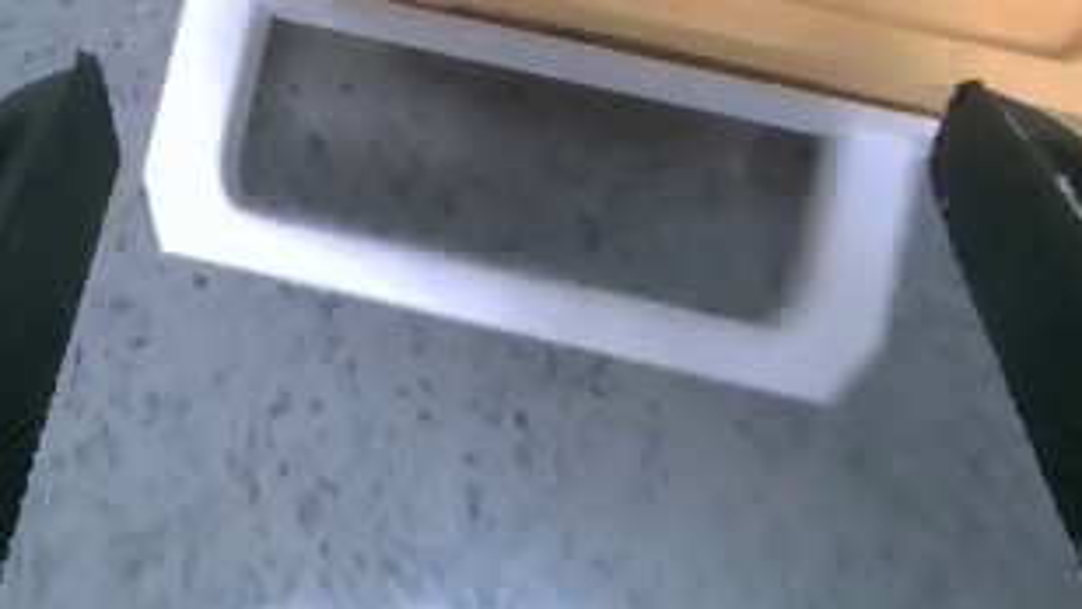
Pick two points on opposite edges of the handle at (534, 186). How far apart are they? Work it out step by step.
True size ≈ 14.6 cm
Edges: (163, 105), (899, 266)
Apparent size = √((899 − 163)² + (266 − 105)²) = 753 px
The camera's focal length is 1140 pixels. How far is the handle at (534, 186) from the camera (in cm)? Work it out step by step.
Distance = focal length × true size ÷ apparent size = 1140 × 14.6 ÷ 753 = 22.1 cm
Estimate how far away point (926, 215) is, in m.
0.258
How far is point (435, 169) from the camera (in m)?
0.265
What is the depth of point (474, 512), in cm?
25.8
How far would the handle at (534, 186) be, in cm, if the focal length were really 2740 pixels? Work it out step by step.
Distance = focal length × true size ÷ apparent size = 2740 × 14.6 ÷ 753 = 53.1 cm
